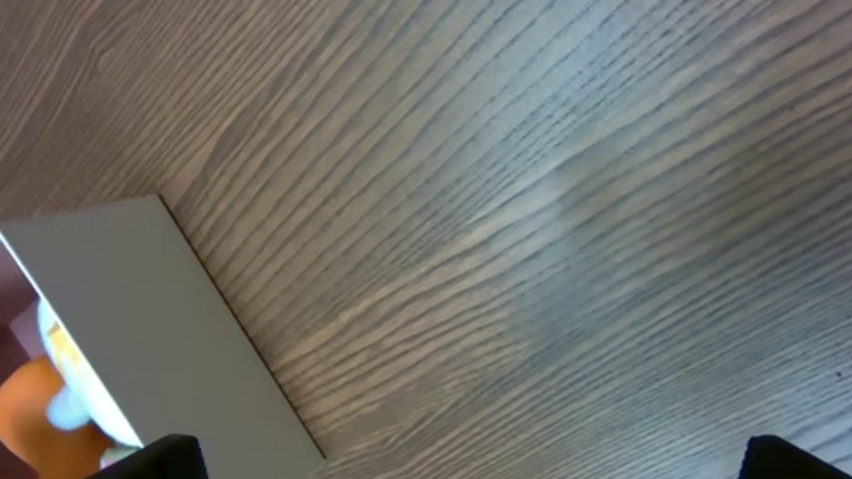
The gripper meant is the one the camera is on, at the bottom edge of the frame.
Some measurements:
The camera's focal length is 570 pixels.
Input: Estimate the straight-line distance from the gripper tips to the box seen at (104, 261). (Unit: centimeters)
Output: Around 25.9 centimeters
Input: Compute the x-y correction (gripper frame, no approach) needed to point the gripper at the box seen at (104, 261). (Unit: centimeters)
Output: 18.0 centimeters left and 4.5 centimeters down
